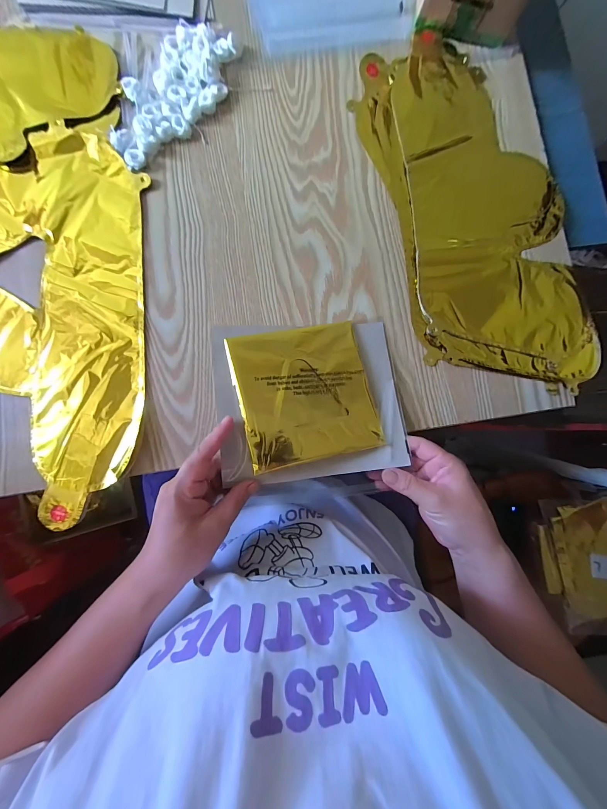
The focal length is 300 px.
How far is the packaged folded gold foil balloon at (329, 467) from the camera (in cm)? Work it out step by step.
Endpoints: (215, 404), (400, 404)
Physical size ≈ 19.3 cm
Size in the image = 400 - 215 = 185 px
Distance = focal length * physical size / size in the image = 300 * 19.3 / 185 = 31.3 cm
